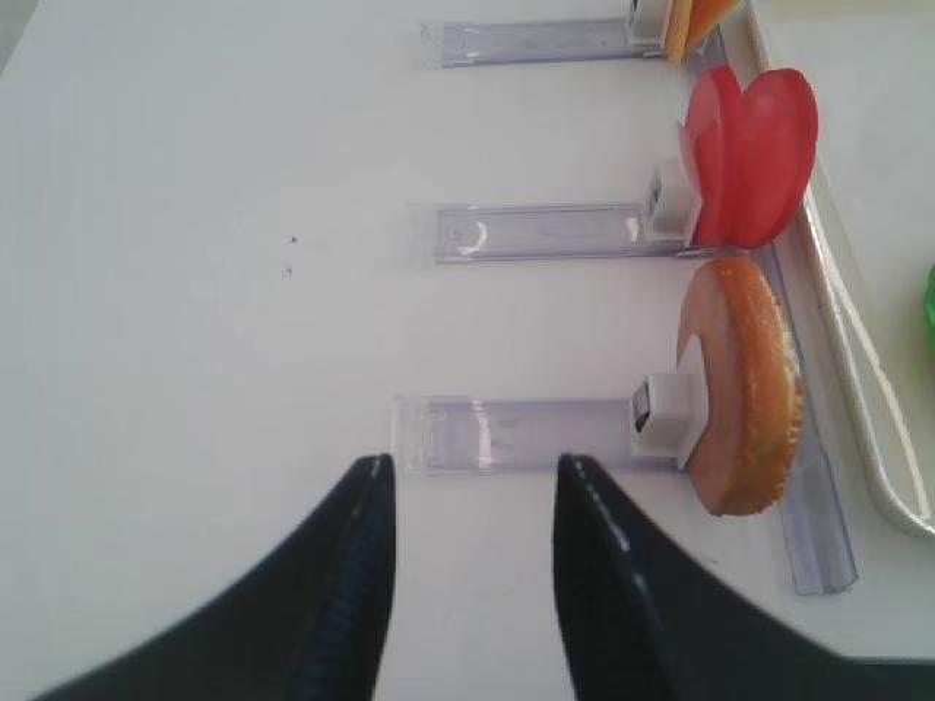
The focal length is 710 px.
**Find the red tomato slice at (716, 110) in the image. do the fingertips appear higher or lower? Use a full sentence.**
The fingertips are lower in the image.

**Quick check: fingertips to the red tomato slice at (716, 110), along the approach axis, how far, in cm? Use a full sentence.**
The red tomato slice at (716, 110) lies ahead of the gripper tips, along the gripper axis, by 21.7 cm.

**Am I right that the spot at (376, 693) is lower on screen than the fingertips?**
Yes.

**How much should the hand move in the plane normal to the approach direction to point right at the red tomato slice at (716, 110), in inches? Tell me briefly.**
Shift 4.2 in to the right and 1.6 in up.

